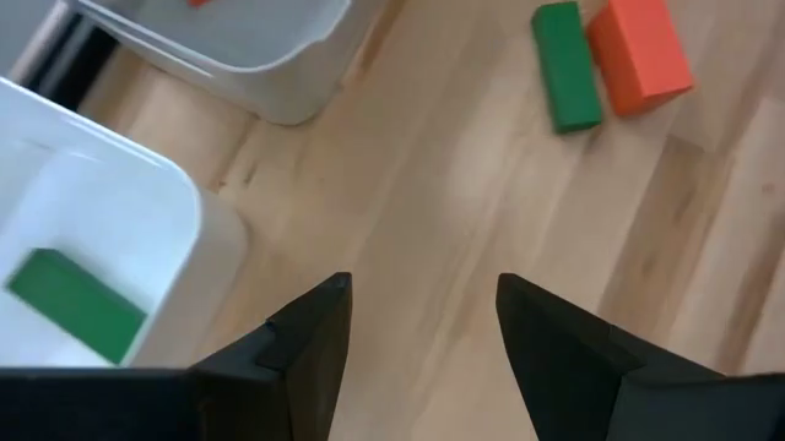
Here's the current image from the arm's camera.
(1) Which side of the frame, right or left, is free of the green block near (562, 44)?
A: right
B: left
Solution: B
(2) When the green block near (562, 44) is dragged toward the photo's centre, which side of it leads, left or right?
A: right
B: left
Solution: B
